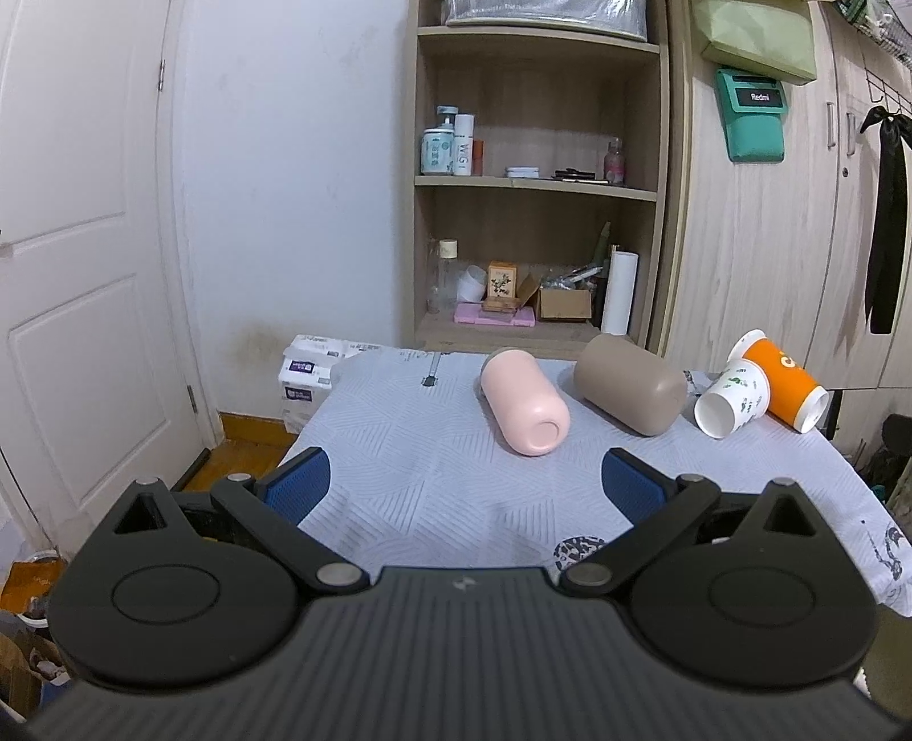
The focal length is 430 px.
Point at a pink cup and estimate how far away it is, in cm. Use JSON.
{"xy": [530, 410], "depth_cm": 33.8}
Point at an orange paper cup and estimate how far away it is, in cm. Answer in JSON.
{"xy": [796, 397], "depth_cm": 37.1}
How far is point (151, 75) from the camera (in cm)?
80.4
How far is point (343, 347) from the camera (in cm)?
104.9
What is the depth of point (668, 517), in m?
0.07
